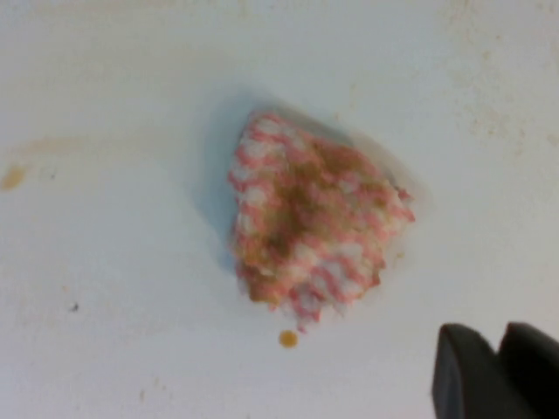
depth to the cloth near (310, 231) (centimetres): 29.3
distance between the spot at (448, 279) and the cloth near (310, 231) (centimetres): 9.8
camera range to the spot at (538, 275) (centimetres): 33.0
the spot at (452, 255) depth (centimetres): 32.6
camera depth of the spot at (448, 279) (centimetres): 32.6
